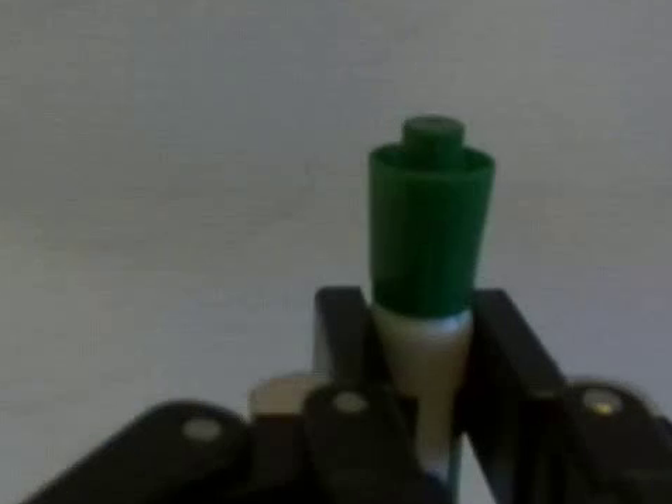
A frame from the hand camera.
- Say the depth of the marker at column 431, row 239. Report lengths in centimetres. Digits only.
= 15.2
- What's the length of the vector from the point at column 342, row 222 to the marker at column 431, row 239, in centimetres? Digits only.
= 10.1
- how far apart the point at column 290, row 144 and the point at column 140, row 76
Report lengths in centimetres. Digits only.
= 3.8
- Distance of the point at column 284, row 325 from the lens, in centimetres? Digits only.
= 26.0
